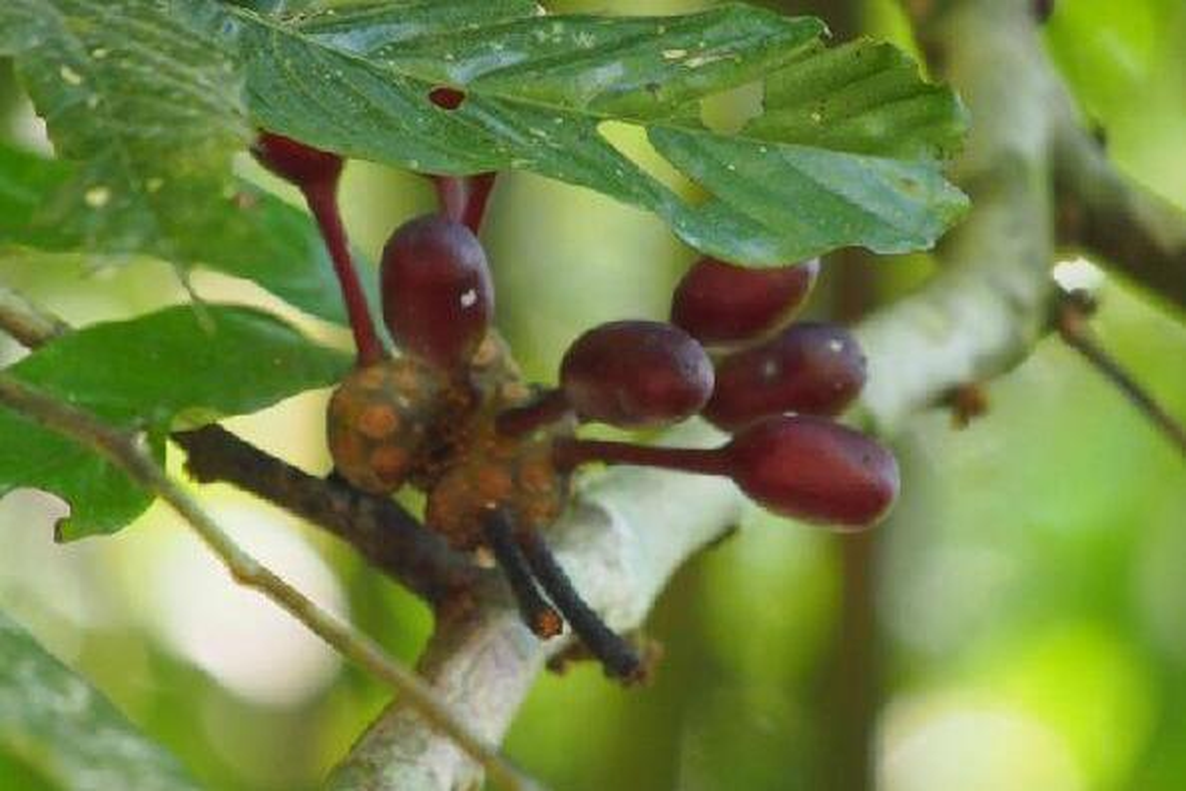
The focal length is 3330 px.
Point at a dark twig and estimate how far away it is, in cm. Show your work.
Pixel: (332, 510)
Edge pixels: (176, 434), (472, 582)
Size in the image = √((472 - 176)² + (582 - 434)²) = 331 px
True size ≈ 3.6 cm
Distance from the camera = focal length × true size / size in the image = 3330 × 3.6 / 331 = 36.2 cm
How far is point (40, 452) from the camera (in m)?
0.343
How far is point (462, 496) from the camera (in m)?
0.359
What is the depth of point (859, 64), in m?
0.326
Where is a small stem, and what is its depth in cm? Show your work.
Pixel: (344, 270)
Edge pixels: (316, 182), (374, 362)
Size in the image = √((374 - 316)² + (362 - 182)²) = 189 px
True size ≈ 2.0 cm
Distance from the camera = focal length × true size / size in the image = 3330 × 2.0 / 189 = 35.2 cm
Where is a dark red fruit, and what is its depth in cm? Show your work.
Pixel: (789, 376)
Edge pixels: (705, 408), (863, 354)
Size in the image = √((863 - 705)² + (408 - 354)²) = 167 px
True size ≈ 1.8 cm
Distance from the camera = focal length × true size / size in the image = 3330 × 1.8 / 167 = 35.9 cm
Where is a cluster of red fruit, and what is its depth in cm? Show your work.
Pixel: (601, 380)
Edge pixels: (362, 350), (895, 464)
Size in the image = √((895 - 362)² + (464 - 350)²) = 545 px
True size ≈ 5.8 cm
Distance from the camera = focal length × true size / size in the image = 3330 × 5.8 / 545 = 35.4 cm
